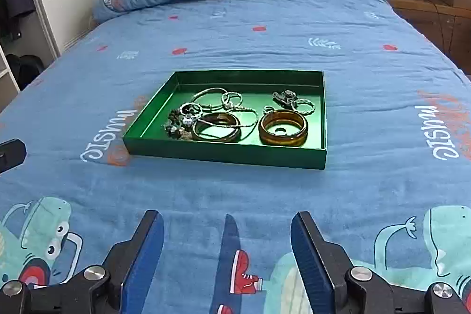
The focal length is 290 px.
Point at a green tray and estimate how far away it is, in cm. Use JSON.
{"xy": [221, 156], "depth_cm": 39.6}
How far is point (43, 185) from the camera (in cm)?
42.3
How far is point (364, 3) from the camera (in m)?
1.027
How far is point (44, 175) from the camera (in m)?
0.442
